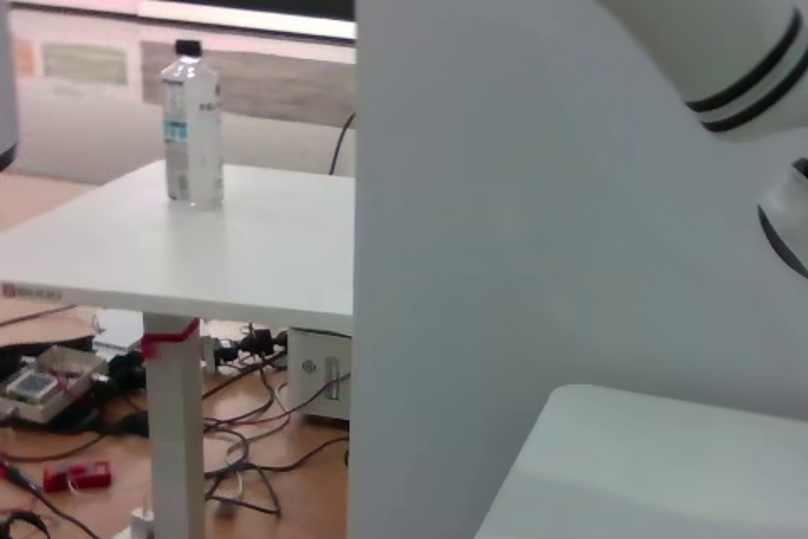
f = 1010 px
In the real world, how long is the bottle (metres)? around 0.167 m
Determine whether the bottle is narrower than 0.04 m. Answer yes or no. no
